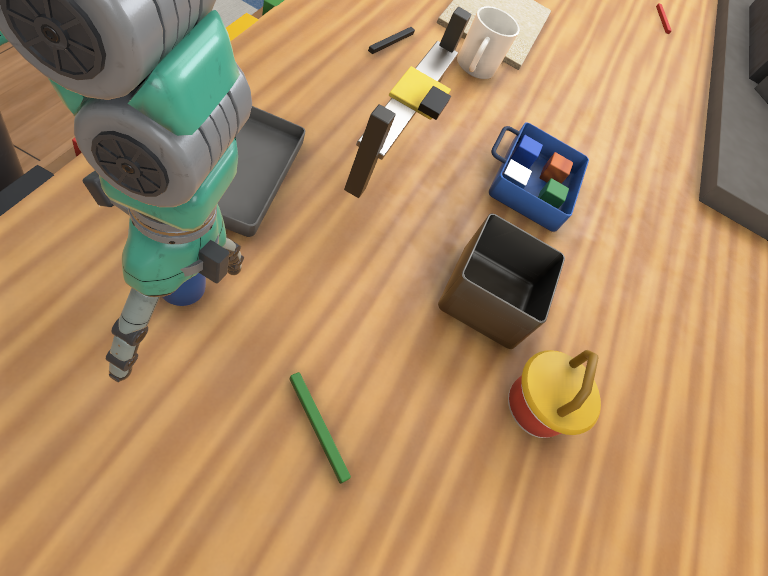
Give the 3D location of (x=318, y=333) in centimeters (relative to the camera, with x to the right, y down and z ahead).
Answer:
(-8.6, 6.0, 70.0)

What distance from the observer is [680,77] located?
4.561ft

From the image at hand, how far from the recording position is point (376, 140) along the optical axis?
0.658m

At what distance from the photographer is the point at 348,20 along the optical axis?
3.541ft

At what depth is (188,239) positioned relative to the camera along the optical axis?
0.378 meters

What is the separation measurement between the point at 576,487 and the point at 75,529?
22.88 inches

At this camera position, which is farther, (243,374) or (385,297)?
(385,297)

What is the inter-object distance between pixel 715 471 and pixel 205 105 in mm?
844

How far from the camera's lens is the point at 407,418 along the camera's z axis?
0.676m

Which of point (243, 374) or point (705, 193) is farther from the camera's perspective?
point (705, 193)

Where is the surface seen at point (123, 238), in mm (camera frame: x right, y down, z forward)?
(-336, -64, 686)

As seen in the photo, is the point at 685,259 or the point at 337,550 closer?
the point at 337,550

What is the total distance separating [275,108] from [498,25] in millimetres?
522

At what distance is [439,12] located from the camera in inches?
47.22

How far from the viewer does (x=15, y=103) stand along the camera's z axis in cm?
164.6

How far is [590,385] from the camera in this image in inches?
24.64

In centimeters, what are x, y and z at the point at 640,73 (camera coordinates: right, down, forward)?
(64.4, -53.9, 133.6)

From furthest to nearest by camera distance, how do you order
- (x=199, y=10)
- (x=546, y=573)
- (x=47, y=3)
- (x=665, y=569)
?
1. (x=665, y=569)
2. (x=546, y=573)
3. (x=199, y=10)
4. (x=47, y=3)

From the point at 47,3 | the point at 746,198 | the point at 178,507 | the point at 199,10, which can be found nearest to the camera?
the point at 47,3

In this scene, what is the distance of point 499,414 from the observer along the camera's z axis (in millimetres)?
719

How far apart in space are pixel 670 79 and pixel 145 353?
55.18 inches

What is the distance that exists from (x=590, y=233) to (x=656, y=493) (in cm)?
44.8

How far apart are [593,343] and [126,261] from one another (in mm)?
690
